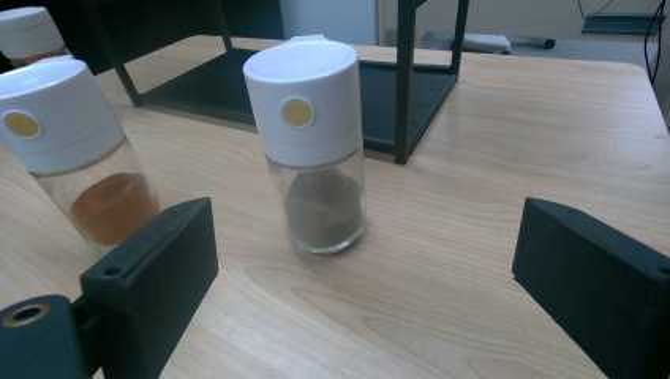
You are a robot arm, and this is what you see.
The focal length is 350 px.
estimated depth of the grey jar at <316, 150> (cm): 18.2
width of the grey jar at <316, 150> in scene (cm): 5.5
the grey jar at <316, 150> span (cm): 13.6
